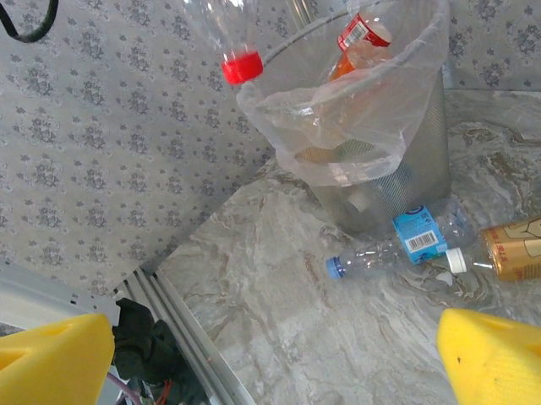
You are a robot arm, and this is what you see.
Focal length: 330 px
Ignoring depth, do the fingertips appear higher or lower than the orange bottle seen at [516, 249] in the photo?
Lower.

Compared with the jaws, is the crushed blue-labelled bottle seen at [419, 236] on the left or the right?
Right.

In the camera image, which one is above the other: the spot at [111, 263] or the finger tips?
The spot at [111, 263].

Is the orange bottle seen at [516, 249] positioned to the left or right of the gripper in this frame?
Right.

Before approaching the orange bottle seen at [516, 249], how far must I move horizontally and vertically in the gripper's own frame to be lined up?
0.270 m to the right and 0.129 m down.

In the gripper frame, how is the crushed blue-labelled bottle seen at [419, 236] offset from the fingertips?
0.191 m to the right, 0.148 m down and 0.295 m forward.

